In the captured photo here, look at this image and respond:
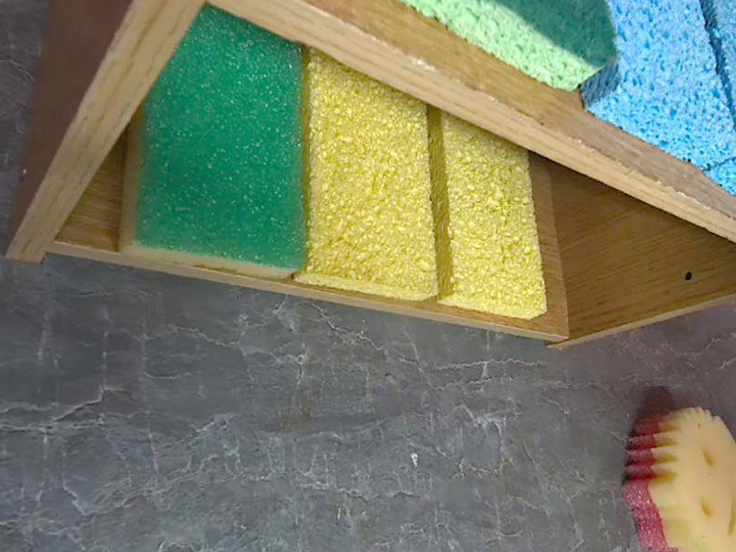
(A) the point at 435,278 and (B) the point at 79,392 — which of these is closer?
(B) the point at 79,392

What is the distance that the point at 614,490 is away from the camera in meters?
0.414

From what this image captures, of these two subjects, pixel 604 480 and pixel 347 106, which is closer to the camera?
pixel 347 106

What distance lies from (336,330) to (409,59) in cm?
19.1

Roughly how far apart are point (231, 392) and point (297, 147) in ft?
0.347

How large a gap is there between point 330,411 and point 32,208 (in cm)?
15.6

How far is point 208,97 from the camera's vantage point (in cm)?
26.3

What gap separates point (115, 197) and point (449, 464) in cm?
20.9

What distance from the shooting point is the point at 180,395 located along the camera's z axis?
26.6 cm

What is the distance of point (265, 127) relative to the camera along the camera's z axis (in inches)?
10.89

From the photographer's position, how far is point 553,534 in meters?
0.370

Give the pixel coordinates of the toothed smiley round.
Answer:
(702, 494)

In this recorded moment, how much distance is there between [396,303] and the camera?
0.326 meters

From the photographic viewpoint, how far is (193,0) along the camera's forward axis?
123 mm

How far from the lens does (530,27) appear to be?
152 mm

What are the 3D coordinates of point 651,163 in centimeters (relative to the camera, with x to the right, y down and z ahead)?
(9.6, -3.6, 20.2)

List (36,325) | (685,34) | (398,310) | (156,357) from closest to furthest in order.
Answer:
1. (685,34)
2. (36,325)
3. (156,357)
4. (398,310)

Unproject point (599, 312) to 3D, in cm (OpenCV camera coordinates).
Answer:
(14.9, 2.1, 39.0)
